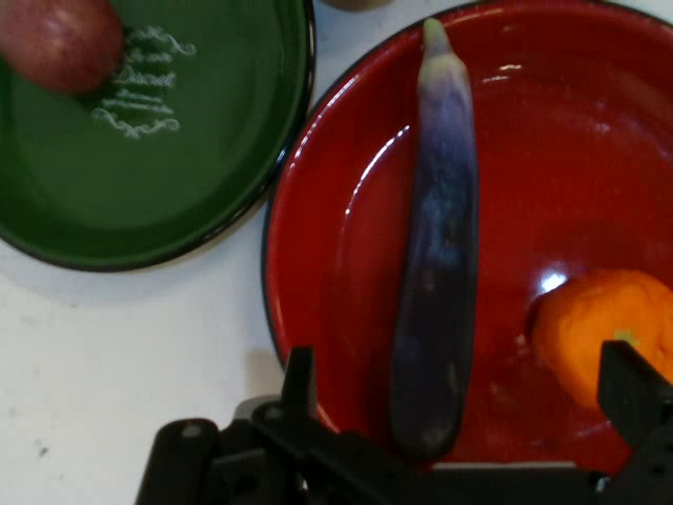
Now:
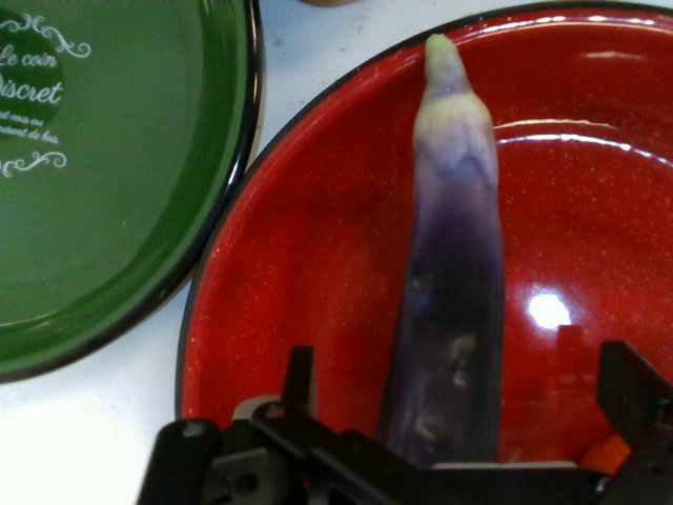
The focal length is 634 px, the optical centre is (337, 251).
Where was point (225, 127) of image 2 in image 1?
[292, 89]
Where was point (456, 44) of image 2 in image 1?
[443, 25]
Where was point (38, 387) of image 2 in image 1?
[158, 285]
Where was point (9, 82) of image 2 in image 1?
[139, 74]
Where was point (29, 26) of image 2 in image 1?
[152, 34]
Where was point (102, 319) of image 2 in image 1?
[211, 219]
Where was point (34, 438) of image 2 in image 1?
[155, 321]
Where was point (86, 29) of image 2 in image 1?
[192, 34]
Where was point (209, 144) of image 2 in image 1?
[280, 104]
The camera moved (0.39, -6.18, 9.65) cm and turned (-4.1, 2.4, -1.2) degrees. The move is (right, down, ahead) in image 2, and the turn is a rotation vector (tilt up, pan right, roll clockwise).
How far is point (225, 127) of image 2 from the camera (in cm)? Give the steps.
Same point in image 1: (292, 89)
Lens distortion: small
With the camera's turn undone = (292, 89) rotated by (4.1, -2.4, 1.2) degrees = (268, 38)
Shift in y = 38 - 127 = -89 px
Pixels from centre = 38 - 251 = -213 px
Depth = (focal length * move down - pixels from centre * move ahead) / shift = (634 * (-6.18) - (-213) * 9.65) / (-89) = (-3918.12 - (-2055.45)) / (-89) = -1862.67 / (-89) = 20.9 cm
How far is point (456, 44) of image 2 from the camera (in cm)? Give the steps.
Same point in image 1: (443, 25)
Lens distortion: small
With the camera's turn undone = (443, 25) rotated by (4.1, -2.4, 1.2) degrees = (424, -24)
Shift in y = -24 - 44 = -68 px
Pixels from centre = -24 - 251 = -275 px
Depth = (focal length * move down - pixels from centre * move ahead) / shift = (634 * (-6.18) - (-275) * 9.65) / (-68) = (-3918.12 - (-2653.75)) / (-68) = -1264.37 / (-68) = 18.6 cm
